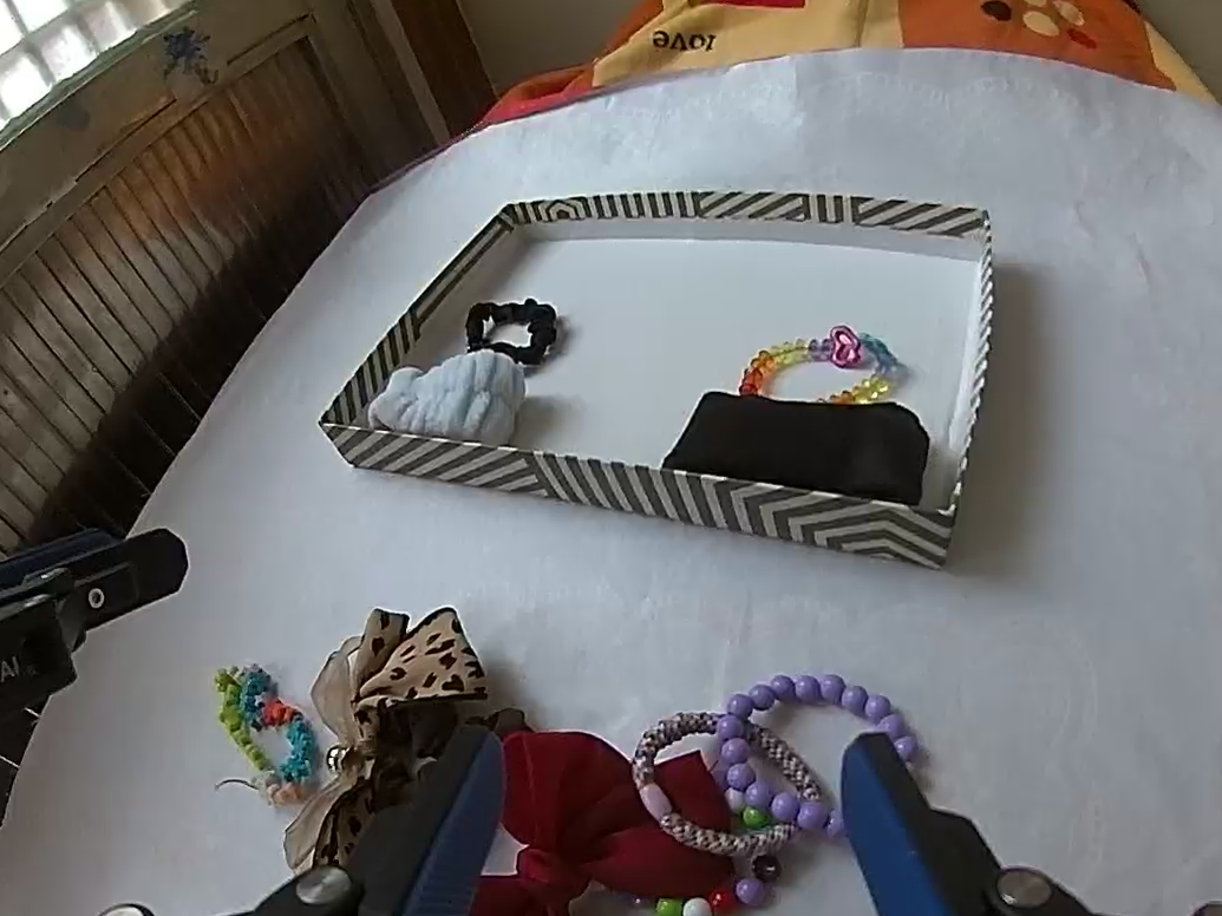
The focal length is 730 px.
Camera distance of the pale blue scrunchie seen at 457,401?
a: 70.8 cm
b: 34.5 cm
-> b
What depth does the camera see the striped tray seen at 699,490 at?
a: 13.3 cm
b: 61.5 cm
c: 132.4 cm
d: 28.6 cm
-> d
What length does the black pouch seen at 805,455 have?
a: 5.0 cm
b: 10.4 cm
c: 2.4 cm
-> b
The black pouch seen at 805,455 and the red bow seen at 569,874: which one is nearer to the camera?
a: the red bow
b: the black pouch
-> a
